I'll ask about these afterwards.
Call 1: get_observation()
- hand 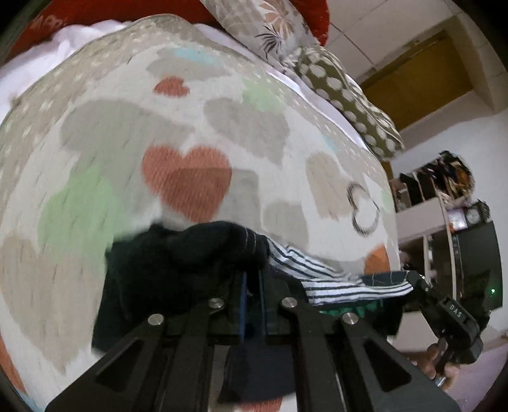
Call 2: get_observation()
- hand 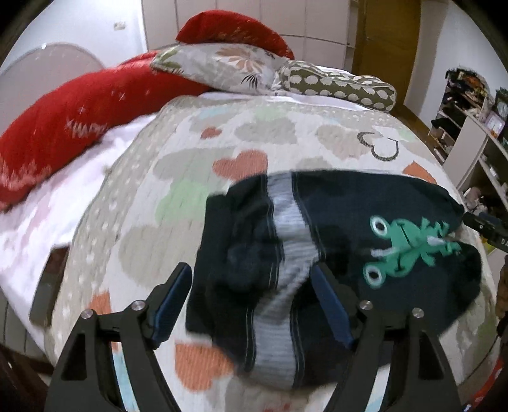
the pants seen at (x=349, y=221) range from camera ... 21.8 centimeters
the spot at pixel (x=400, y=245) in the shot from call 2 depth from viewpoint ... 19.4 centimeters
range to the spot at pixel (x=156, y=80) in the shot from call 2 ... 44.3 centimeters
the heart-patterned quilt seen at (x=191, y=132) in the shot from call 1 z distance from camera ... 19.3 centimeters
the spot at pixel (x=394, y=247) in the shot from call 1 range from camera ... 36.7 centimeters
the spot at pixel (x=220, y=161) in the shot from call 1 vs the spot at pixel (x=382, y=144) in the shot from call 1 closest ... the spot at pixel (x=220, y=161) in the shot from call 1
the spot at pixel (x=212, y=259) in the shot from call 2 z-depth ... 18.6 centimeters
